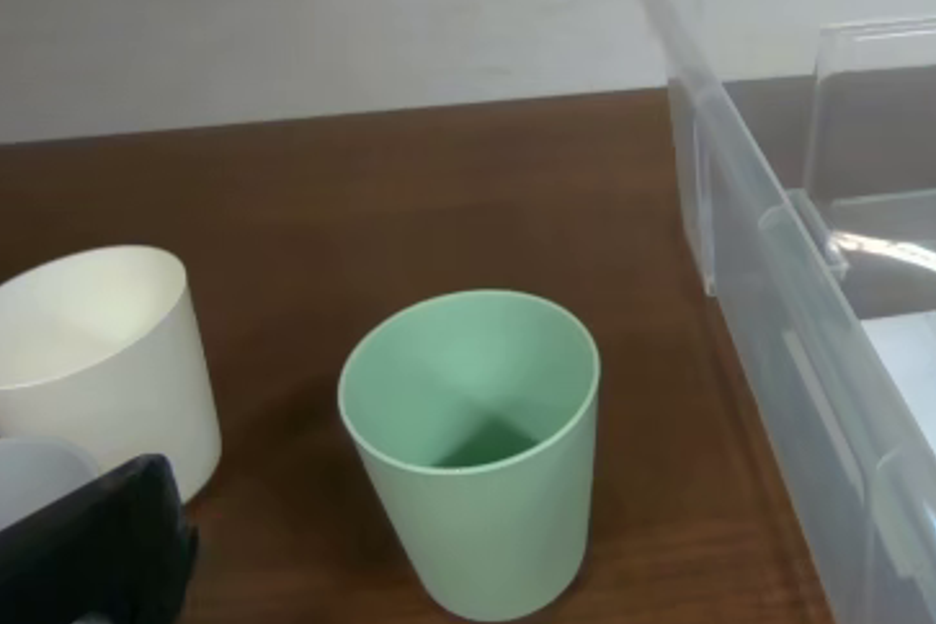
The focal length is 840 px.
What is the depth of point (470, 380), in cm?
29.0
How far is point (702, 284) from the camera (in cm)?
41.6
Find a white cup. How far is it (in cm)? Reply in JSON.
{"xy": [91, 315], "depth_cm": 32.3}
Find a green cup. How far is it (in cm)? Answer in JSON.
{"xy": [470, 380], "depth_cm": 29.0}
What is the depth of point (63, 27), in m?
0.580
